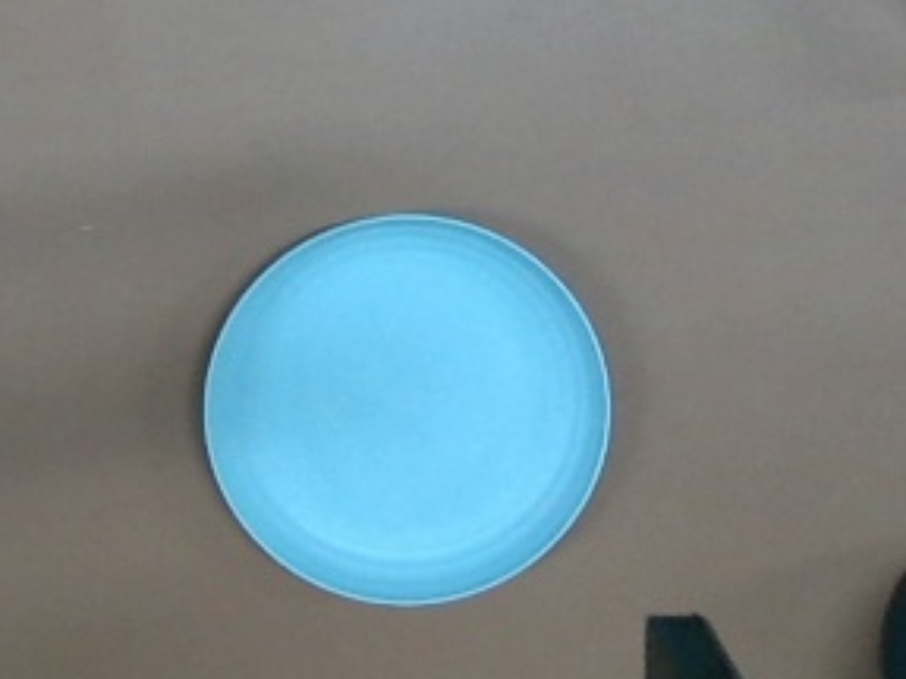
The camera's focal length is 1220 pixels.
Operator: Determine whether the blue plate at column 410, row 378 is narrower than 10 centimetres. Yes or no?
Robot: No.
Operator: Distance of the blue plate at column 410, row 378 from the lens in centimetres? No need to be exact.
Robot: 61 centimetres.
